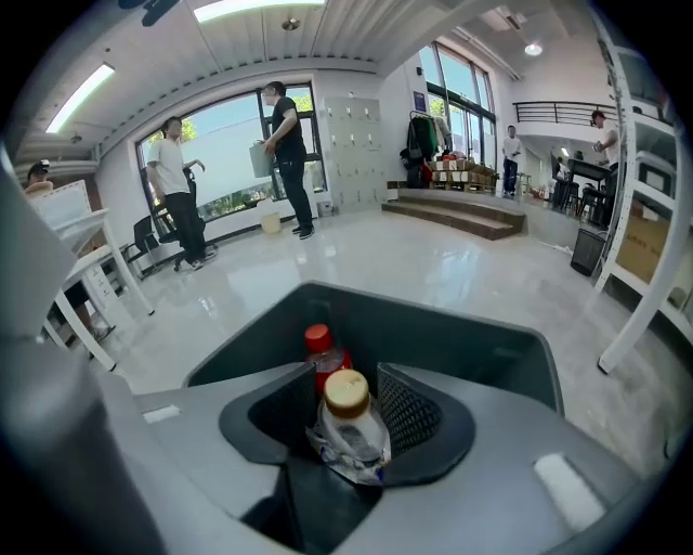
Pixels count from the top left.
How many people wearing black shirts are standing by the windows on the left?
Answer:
There is one person in a black shirt there.
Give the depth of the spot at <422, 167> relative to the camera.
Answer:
8.0 feet
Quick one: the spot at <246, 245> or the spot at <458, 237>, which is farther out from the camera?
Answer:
the spot at <246, 245>
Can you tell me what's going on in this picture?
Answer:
A gripper holds a plastic bottle over a dark bin with another bottle in it, while several people stand around a bright room with large windows.
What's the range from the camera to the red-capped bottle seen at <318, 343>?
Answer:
0.6 feet
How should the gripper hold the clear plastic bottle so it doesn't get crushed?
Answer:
Gently, with a light squeeze
